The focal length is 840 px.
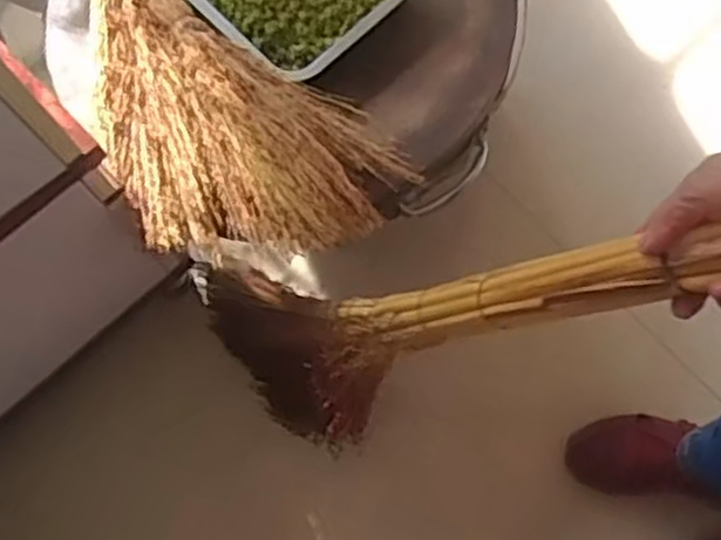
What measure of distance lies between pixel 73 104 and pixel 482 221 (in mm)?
513

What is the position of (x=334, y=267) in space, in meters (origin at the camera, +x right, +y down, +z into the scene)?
(-0.031, -0.004, 1.096)

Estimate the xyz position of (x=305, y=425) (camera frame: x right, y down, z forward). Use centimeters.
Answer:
(-5.9, 17.1, 94.8)

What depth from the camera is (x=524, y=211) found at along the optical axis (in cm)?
108.9

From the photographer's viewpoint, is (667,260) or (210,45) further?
(210,45)

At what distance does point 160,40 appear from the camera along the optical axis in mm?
821

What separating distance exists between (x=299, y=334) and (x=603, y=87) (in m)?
0.552

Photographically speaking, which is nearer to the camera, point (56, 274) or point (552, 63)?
point (56, 274)

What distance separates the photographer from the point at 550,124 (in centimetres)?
106.7

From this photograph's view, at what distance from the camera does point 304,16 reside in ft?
2.766

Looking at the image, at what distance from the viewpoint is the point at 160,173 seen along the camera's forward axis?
0.784 m

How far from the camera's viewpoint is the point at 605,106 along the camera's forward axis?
110.1 cm

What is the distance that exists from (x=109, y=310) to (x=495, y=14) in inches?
20.94

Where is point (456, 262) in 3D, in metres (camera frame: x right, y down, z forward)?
(0.129, -0.010, 1.109)

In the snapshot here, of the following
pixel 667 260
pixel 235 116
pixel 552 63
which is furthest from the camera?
pixel 552 63

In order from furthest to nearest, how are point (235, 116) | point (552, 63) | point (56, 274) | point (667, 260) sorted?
1. point (552, 63)
2. point (56, 274)
3. point (235, 116)
4. point (667, 260)

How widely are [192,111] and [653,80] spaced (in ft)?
2.208

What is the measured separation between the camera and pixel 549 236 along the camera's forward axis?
1.096 m

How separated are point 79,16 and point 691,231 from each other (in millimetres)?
686

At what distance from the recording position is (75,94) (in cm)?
86.3

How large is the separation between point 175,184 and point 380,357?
0.802 feet

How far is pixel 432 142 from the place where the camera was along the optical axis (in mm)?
830
